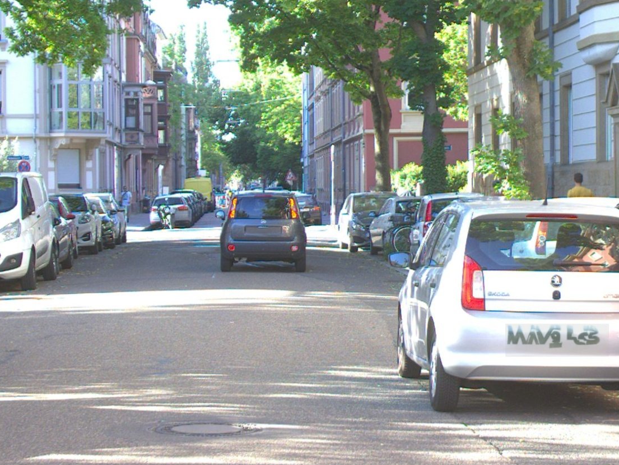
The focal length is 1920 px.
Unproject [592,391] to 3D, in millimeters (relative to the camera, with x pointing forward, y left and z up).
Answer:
(15075, -2236, -1242)

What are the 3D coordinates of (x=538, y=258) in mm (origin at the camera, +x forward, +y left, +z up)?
(13088, -1563, -179)

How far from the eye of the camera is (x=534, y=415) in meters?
13.4

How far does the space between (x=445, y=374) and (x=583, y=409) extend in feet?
3.51

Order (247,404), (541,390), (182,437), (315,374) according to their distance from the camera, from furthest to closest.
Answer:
(315,374) > (541,390) > (247,404) > (182,437)

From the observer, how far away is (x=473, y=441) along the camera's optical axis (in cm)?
1191

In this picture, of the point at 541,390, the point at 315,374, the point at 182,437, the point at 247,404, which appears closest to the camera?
the point at 182,437

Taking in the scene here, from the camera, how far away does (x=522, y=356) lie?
42.5ft

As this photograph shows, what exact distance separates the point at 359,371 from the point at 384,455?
5.05 metres

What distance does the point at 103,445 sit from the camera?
1164 cm

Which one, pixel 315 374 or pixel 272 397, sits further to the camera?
pixel 315 374

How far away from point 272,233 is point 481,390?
2174 centimetres

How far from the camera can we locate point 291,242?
116ft

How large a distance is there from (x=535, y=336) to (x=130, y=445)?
2.87m

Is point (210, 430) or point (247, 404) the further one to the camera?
point (247, 404)

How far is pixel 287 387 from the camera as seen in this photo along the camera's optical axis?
1506 cm

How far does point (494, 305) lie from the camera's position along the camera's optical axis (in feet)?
43.0

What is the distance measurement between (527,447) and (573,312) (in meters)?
1.59

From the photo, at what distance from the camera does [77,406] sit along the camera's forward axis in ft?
45.1

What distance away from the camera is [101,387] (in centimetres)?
1512

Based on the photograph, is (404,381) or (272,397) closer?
(272,397)

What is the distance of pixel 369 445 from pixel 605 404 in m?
2.93

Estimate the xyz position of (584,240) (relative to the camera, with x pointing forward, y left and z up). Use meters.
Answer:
(13.63, -1.96, -0.06)
